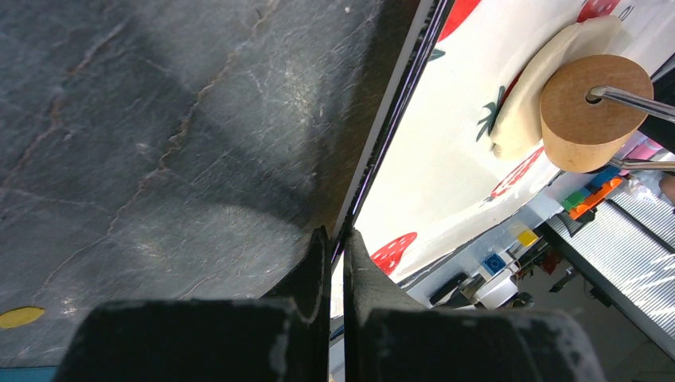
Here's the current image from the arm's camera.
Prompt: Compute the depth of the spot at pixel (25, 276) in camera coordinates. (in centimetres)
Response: 8.3 centimetres.

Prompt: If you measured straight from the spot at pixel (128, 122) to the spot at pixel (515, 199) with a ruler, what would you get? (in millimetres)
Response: 372 millimetres.

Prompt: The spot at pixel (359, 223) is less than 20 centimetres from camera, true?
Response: Yes.

